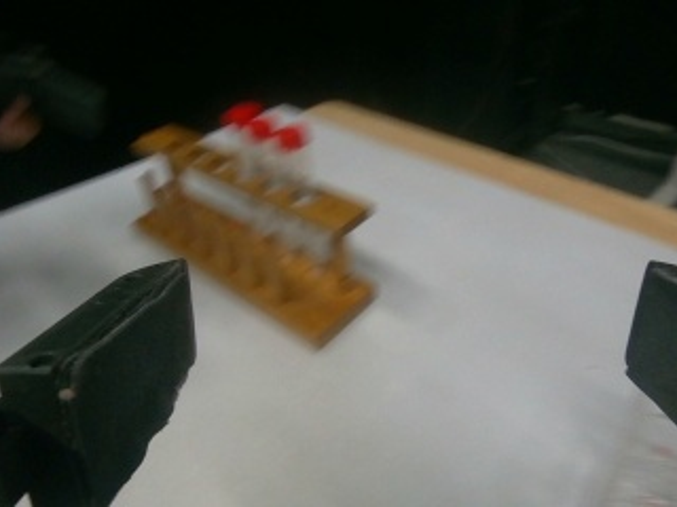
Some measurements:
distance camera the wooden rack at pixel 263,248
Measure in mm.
309 millimetres.
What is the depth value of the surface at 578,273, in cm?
36 centimetres.
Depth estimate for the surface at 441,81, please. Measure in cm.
153 centimetres.
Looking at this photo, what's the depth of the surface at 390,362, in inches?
12 inches.
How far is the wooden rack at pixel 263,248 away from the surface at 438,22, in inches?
55 inches.
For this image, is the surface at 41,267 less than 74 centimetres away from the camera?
Yes.
